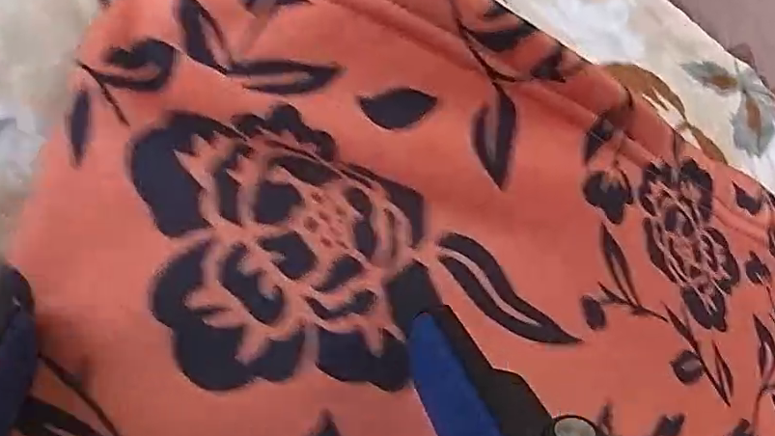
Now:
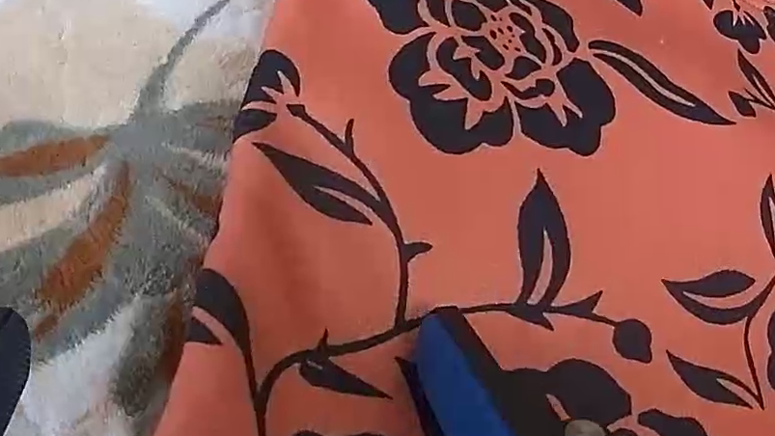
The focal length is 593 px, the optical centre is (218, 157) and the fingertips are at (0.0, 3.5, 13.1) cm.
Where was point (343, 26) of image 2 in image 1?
[101, 229]
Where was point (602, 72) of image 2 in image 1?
[439, 282]
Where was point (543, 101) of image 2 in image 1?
[355, 322]
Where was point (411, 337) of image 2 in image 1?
out of view
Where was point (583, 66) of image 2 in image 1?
[418, 271]
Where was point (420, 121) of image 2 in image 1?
[180, 352]
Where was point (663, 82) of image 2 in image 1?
[507, 295]
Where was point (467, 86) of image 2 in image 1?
[251, 307]
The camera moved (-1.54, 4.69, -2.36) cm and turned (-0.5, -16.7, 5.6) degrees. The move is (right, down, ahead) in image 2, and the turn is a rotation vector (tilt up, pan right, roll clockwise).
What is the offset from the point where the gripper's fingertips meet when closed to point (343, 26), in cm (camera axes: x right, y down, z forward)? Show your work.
Same point in image 1: (101, 229)
Lens distortion: small
Corrected for the turn = (101, 229) rotated by (0.5, 16.7, -5.6) degrees = (282, 225)
Shift in y = 225 - 26 = 199 px
Pixels from centre = 225 - 157 = 68 px
Depth = (focal length · move down - pixels from centre · move ahead) / shift = (593 · 4.69 - 68 · (-2.36)) / 199 = (2781.17 - (-160.48)) / 199 = 2941.65 / 199 = 14.8 cm
Right of the camera ≈ 3.2 cm
Down from the camera ≈ -3.4 cm
Offset = (right, down, depth) - fingertips = (3.2, -3.4, 14.8) - (0.0, 3.5, 13.1) = (3.2, -6.9, 1.7) cm
Between the fingers? no
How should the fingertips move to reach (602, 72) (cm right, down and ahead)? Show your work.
Same point in image 1: (439, 282)
Lens distortion: too large to triangulate
Depth by eye ≈ 14.3 cm
Right of the camera ≈ 11.0 cm
Down from the camera ≈ -2.4 cm
Offset = (right, down, depth) - fingertips = (11.0, -2.4, 14.3) - (0.0, 3.5, 13.1) = (11.0, -5.9, 1.2) cm
Between the fingers? no
